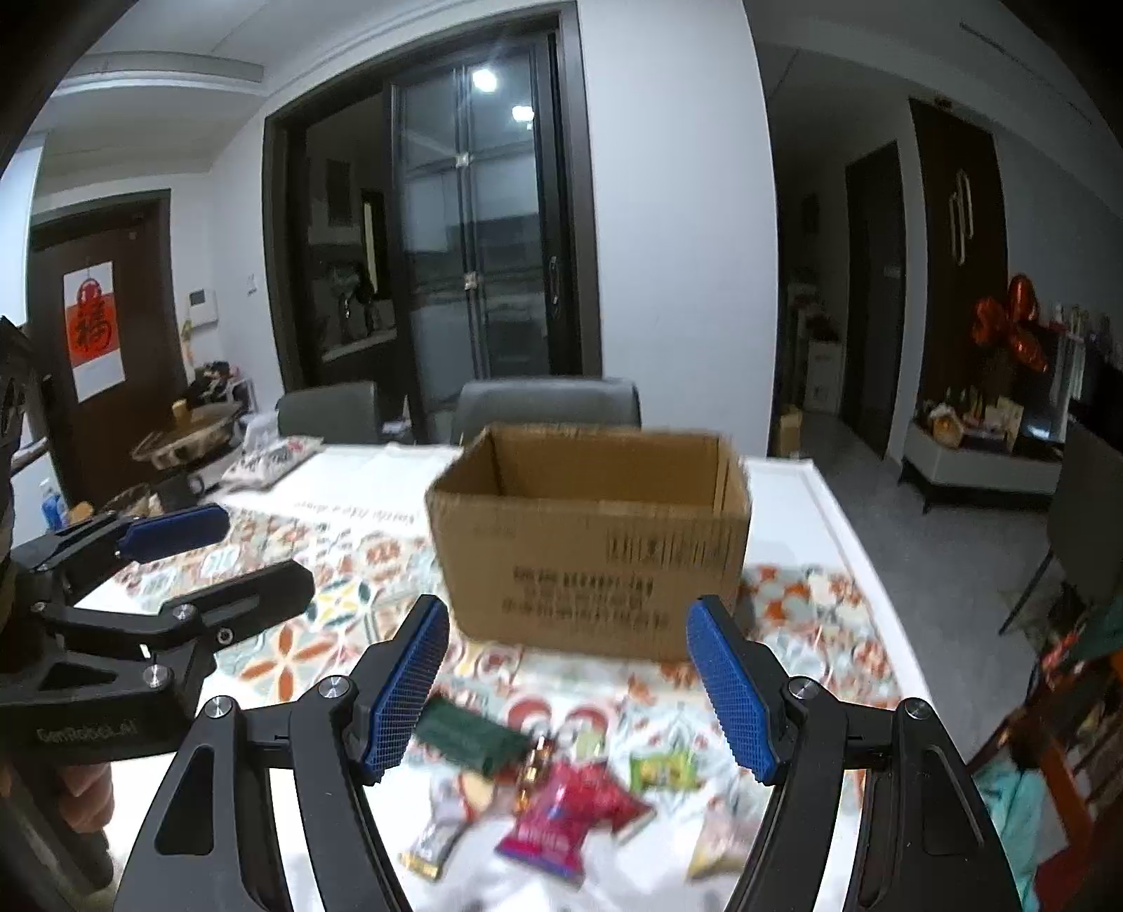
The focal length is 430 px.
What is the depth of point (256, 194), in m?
1.33
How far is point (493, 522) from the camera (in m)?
0.30
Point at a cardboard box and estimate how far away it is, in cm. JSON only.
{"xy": [579, 539], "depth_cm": 28.7}
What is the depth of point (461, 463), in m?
0.36
